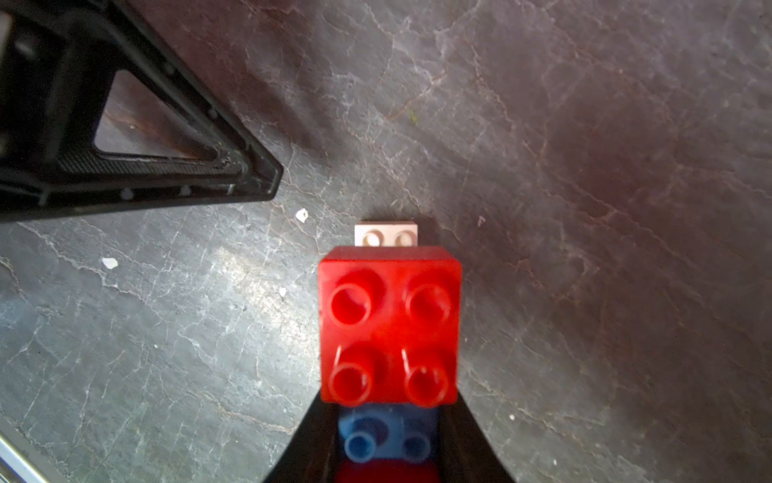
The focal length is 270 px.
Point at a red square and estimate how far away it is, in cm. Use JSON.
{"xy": [390, 292], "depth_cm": 6.0}
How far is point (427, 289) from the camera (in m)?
0.06
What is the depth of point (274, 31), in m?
0.15
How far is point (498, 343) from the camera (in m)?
0.16
